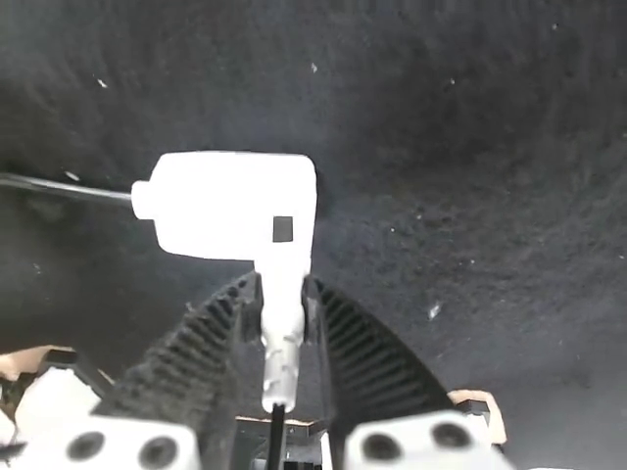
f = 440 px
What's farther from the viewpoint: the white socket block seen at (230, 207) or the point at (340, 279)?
the point at (340, 279)
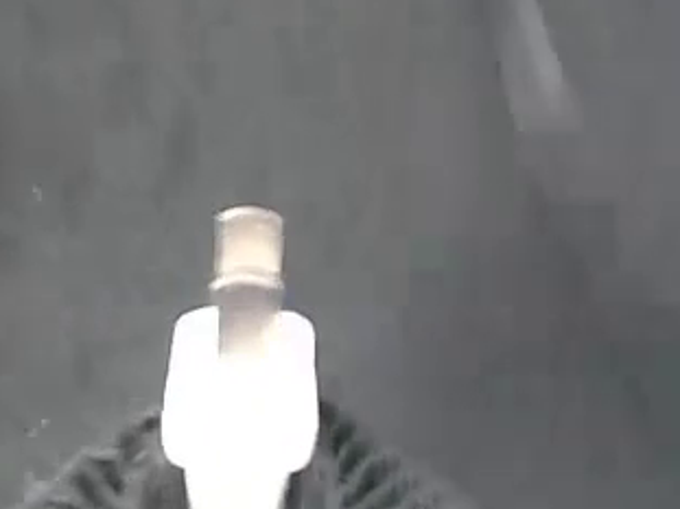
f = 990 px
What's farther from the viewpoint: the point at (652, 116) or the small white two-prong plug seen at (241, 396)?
the point at (652, 116)
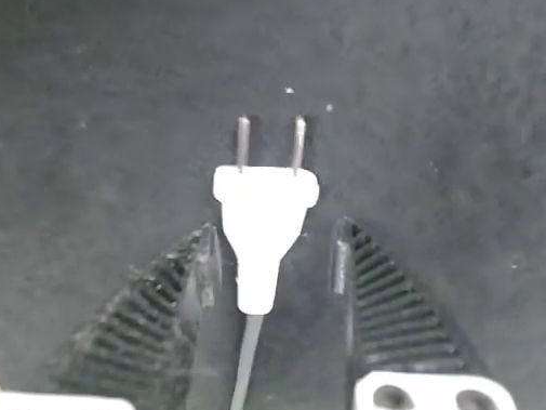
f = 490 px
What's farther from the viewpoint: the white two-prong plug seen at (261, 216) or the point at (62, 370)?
the white two-prong plug seen at (261, 216)
